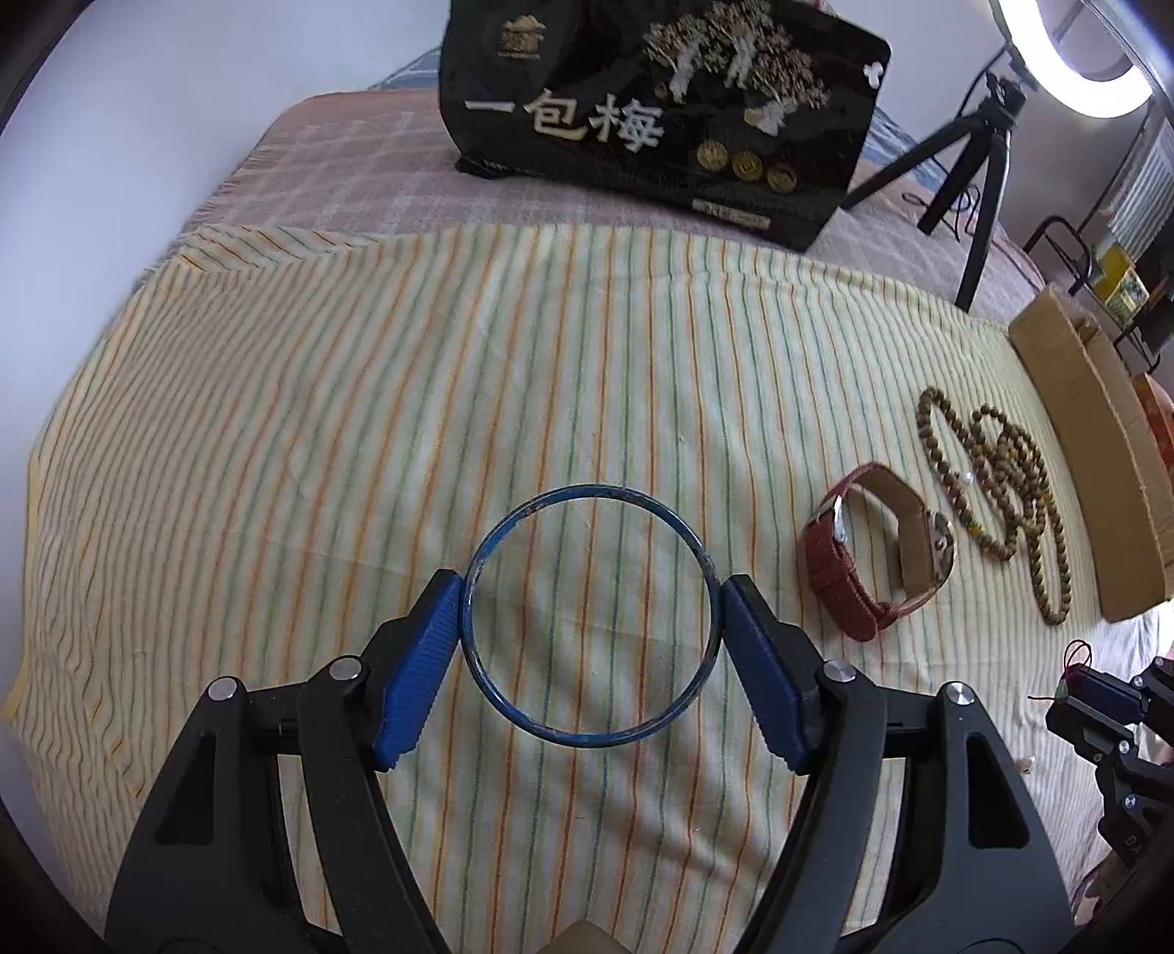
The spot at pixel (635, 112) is 2 in above the tabletop.
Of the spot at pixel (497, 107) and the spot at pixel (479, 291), the spot at pixel (497, 107) is higher.
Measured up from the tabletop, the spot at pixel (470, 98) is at 2 in.
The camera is 5 in above the tabletop.
